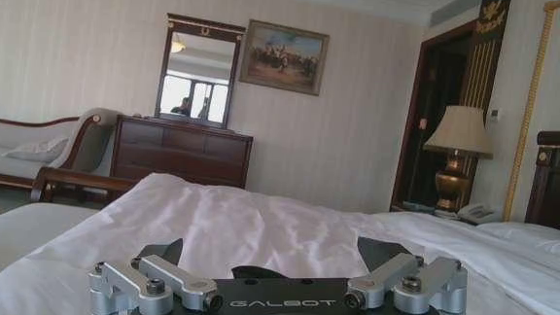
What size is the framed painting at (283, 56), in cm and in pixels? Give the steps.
Physical size ≈ 78.3 cm
Endpoints: (244, 50), (323, 64)
Size in the image = √((323 − 244)² + (64 − 50)²) = 80 px
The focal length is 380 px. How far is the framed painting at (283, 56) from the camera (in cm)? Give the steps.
Distance = focal length × physical size / size in the image = 380 × 78.3 / 80 = 371.9 cm
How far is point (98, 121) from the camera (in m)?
2.930
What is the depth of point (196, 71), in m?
3.643
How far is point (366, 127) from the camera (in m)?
3.867
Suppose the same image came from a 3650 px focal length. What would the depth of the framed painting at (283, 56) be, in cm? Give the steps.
Distance = focal length × physical size / size in the image = 3650 × 78.3 / 80 = 3572.4 cm
